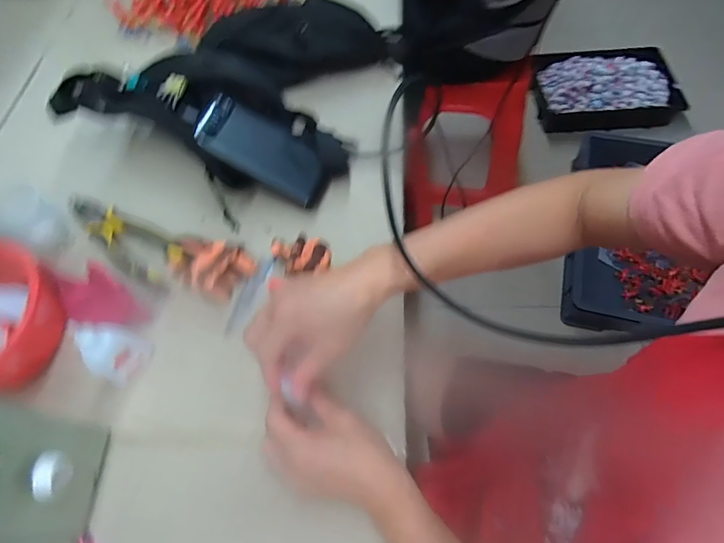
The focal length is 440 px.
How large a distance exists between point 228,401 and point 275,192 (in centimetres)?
23.5

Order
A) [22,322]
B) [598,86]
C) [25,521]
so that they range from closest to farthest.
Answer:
[25,521]
[22,322]
[598,86]

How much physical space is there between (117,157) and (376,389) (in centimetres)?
43.7

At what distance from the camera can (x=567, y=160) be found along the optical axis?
1.48 meters

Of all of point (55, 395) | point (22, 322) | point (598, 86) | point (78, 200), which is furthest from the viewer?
point (598, 86)

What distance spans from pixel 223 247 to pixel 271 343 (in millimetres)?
164

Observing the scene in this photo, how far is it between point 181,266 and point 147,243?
0.208 ft

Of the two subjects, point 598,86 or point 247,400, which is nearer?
point 247,400

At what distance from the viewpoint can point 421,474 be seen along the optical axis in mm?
553

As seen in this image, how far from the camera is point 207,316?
456 mm

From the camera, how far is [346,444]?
0.34 meters

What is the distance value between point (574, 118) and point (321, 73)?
111.0 cm

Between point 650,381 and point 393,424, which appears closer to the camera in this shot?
point 650,381

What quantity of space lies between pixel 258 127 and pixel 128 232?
0.632 feet

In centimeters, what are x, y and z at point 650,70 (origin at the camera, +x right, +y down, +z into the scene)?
(93.9, -65.5, 142.6)

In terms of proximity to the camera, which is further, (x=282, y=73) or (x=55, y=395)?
(x=282, y=73)

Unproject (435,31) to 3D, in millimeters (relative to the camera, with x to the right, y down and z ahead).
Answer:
(135, -445, 810)

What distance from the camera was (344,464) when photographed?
330 millimetres

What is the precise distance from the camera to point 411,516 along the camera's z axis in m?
0.32

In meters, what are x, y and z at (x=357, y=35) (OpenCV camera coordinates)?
(-0.007, -0.335, 0.621)

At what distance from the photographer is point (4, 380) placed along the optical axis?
0.41 metres

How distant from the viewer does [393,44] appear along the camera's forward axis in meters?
0.64

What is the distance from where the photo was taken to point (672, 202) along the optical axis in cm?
27.2
